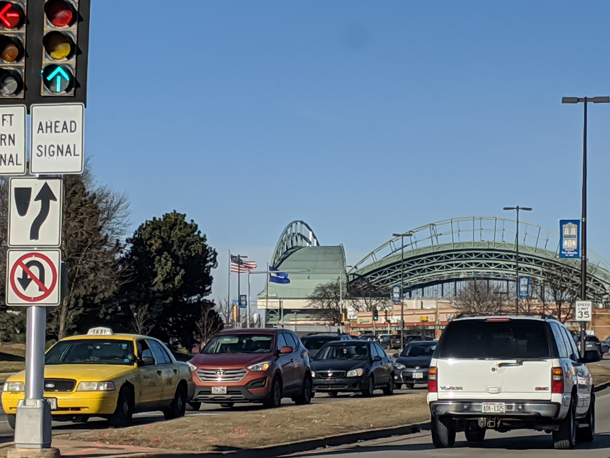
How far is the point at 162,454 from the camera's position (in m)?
13.7

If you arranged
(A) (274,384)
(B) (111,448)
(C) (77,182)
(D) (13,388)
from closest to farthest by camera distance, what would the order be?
(B) (111,448) → (D) (13,388) → (A) (274,384) → (C) (77,182)

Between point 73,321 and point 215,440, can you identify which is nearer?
point 215,440

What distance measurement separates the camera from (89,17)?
12577 mm

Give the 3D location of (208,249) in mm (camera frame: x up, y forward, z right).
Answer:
(-1293, 71593, -6177)

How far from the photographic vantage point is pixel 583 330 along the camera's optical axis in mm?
43706

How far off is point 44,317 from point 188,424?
530 cm

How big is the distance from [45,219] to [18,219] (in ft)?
1.05

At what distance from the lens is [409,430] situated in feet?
64.6

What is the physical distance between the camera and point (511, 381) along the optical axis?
15760 mm

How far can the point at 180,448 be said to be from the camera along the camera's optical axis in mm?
14562

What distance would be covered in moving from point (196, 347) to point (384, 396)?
591 centimetres

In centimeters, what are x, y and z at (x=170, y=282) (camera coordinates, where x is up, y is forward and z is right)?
(-323, 6784, -821)

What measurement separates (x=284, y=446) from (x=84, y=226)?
4378 cm

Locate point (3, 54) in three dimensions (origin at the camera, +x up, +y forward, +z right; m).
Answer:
(1.97, 12.60, -3.40)

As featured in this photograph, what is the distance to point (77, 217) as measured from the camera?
57940mm

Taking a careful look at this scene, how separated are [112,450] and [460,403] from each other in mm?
5035

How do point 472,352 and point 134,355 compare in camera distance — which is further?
point 134,355

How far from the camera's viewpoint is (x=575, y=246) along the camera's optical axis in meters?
42.9

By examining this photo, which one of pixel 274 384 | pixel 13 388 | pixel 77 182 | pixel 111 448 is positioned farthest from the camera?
pixel 77 182

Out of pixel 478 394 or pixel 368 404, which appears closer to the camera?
pixel 478 394

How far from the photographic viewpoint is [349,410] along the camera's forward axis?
2187 centimetres

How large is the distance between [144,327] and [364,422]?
48.2 m
